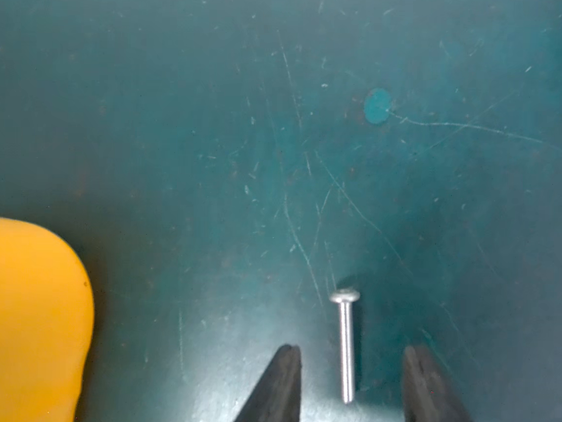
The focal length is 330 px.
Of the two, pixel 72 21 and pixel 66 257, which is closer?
pixel 66 257

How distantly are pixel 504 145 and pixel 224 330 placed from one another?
137 millimetres

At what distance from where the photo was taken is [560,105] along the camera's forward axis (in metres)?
0.118

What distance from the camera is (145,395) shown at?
15.2 cm

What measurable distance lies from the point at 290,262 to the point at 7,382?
3.69 inches

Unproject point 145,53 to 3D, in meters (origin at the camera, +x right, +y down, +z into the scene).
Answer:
(-0.066, -0.074, 0.172)

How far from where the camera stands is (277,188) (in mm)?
147

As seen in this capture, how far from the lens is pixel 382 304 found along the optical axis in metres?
0.130

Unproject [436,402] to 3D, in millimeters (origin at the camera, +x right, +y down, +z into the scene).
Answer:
(34, 39, 70)

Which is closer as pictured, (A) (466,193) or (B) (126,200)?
(A) (466,193)

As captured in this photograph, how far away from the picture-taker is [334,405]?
132 millimetres

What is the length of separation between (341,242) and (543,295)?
0.080m

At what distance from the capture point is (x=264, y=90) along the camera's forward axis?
0.154m

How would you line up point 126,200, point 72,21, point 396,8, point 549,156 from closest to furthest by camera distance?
point 549,156, point 396,8, point 126,200, point 72,21

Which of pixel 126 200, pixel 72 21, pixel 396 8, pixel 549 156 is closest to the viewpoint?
pixel 549 156

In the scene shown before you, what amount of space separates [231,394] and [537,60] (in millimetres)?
183

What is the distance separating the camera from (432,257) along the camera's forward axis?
12.7 centimetres

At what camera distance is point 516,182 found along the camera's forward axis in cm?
12.0

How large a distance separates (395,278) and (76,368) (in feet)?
0.422

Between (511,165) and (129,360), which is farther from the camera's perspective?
(129,360)

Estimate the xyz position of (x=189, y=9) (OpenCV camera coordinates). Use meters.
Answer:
(-0.045, -0.095, 0.169)

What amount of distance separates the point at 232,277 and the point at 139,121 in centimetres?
8.4

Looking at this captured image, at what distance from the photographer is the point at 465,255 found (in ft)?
0.404
